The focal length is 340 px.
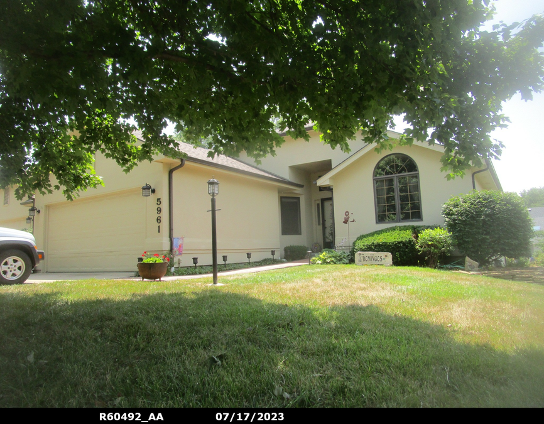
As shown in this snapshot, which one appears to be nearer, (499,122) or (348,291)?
(499,122)

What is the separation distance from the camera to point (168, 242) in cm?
1017

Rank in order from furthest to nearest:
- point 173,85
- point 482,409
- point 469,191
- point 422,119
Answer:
point 469,191, point 173,85, point 422,119, point 482,409

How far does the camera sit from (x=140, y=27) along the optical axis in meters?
4.48

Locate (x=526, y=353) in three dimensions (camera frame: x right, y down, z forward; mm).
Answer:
(2042, 1141, 2730)

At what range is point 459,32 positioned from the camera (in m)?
3.75

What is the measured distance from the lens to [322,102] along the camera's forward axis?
14.2 ft

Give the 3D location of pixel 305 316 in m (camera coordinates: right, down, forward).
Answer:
(0.37, 1.14, 3.71)

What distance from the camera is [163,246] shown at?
10.0 meters

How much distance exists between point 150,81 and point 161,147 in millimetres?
2088

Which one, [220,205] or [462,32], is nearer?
[462,32]

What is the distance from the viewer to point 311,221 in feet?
55.9

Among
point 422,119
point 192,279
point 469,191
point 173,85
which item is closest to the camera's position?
point 422,119

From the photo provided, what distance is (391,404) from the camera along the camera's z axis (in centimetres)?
197

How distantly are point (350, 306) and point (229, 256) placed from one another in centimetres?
839

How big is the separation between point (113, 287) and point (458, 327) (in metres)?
5.78

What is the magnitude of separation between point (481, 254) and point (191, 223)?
8.55 meters

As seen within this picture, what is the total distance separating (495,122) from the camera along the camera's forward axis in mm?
4367

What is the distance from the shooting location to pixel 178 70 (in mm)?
4398

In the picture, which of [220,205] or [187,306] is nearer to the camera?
[187,306]

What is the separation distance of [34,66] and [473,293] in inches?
259

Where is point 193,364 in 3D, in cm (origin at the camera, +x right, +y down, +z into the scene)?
(-59, 114, 254)

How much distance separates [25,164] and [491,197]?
11.0 meters
